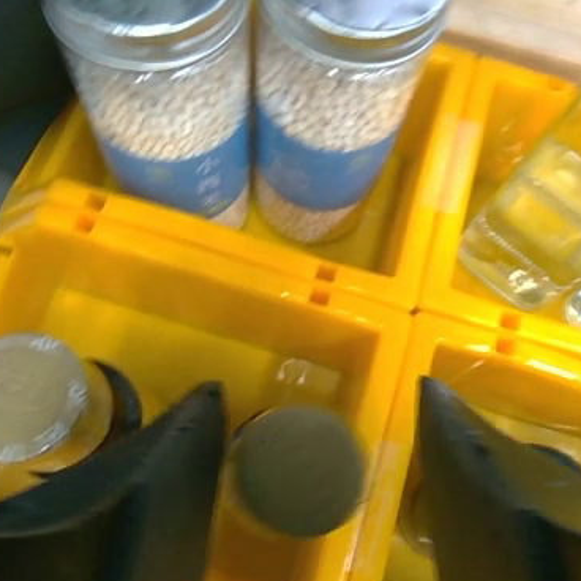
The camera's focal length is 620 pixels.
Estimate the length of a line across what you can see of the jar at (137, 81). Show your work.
Actual span: about 5.5 cm
Opposite edges: (74, 81), (248, 81)
Span in pixels = 248 - 74 = 174 px
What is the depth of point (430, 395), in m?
0.13
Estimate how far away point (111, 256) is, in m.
0.23
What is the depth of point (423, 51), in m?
0.19
